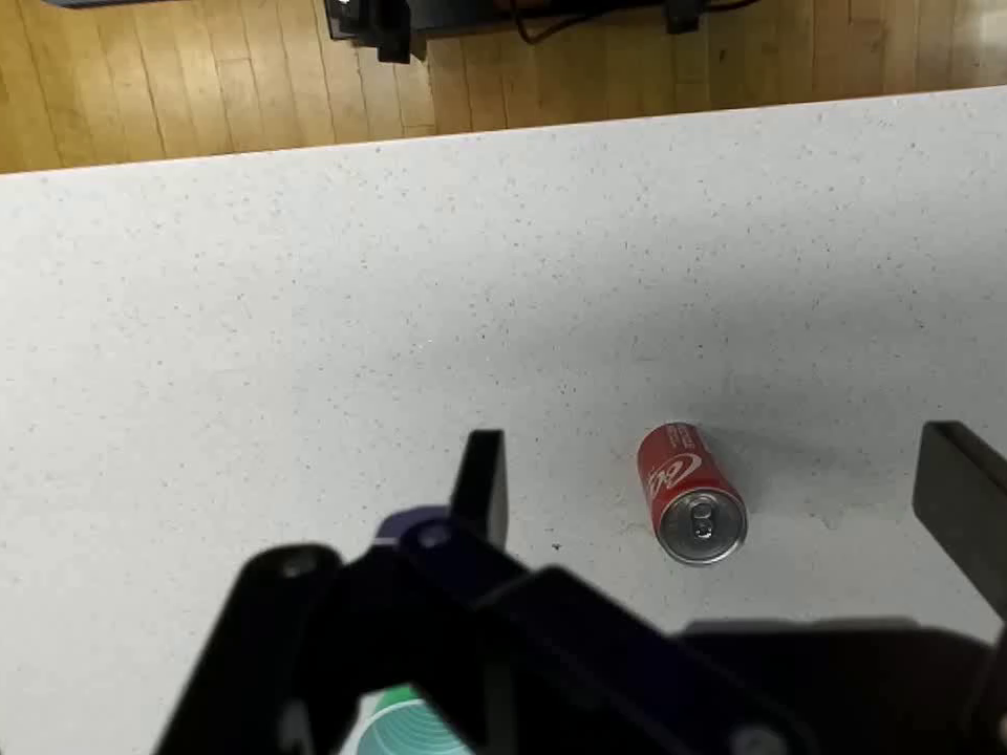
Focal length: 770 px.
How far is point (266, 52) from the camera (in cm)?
126.9
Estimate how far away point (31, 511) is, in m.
0.55
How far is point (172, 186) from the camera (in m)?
0.48
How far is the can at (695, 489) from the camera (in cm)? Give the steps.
Actual span ~ 4.9 cm
Endpoints: (652, 517), (721, 473)
Apparent span = sqrt((721 - 652)**2 + (517 - 473)**2) = 82 px
Distance from the camera = focal length * actual span / apparent span = 770 * 4.9 / 82 = 46.0 cm
